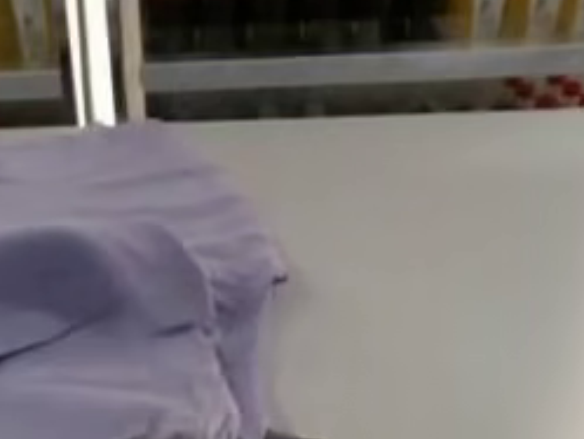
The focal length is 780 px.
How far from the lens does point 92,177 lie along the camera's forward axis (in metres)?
0.493

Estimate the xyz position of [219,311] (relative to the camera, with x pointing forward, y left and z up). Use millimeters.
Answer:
(340, 33, -41)

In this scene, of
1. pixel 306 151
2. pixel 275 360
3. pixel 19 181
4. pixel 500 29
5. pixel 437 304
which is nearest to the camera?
pixel 275 360

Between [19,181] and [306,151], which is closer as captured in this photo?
[19,181]

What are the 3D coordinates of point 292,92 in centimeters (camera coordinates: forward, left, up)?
(132.0, 0.5, 20.6)

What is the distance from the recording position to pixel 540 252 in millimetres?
413

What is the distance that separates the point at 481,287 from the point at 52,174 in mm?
279

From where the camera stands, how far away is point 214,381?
284mm

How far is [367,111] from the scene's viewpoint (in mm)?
1356

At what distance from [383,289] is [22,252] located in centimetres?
16.7

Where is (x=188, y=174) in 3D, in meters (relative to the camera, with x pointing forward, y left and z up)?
(0.494, 0.067, 0.028)

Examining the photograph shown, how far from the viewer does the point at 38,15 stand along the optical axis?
41.93 inches

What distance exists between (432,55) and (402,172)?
0.650 m

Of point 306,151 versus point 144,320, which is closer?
point 144,320

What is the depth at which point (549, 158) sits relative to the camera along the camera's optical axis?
53.2cm

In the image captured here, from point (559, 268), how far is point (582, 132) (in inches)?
8.42

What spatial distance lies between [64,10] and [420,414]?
821mm

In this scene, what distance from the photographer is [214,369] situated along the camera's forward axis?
0.294 meters

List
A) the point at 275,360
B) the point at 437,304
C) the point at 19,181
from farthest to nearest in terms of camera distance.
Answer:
the point at 19,181, the point at 437,304, the point at 275,360

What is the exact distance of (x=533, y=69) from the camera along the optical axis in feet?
3.763

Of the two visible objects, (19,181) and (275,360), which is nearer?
(275,360)

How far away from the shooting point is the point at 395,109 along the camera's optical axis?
1370mm

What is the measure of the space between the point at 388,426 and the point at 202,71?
2.872ft
